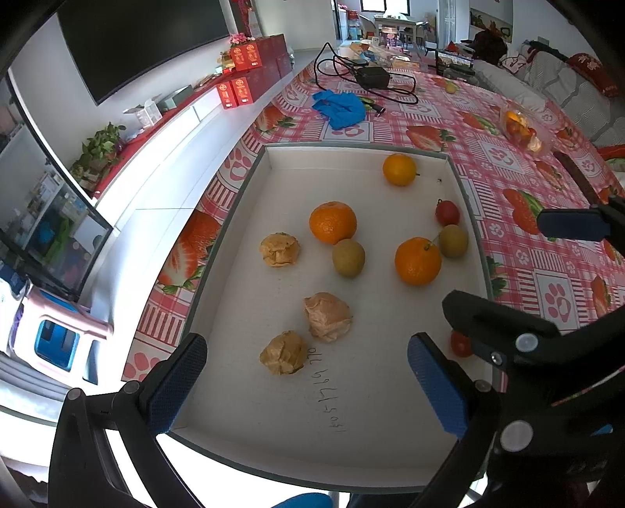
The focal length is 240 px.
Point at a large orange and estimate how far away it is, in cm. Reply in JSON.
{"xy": [333, 221], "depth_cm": 18.0}
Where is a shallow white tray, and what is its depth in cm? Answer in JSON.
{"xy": [274, 427], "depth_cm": 13.4}
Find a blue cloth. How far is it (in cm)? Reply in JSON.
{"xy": [343, 110], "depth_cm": 32.6}
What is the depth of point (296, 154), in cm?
24.9
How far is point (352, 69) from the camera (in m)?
0.386
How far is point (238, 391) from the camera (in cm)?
15.0
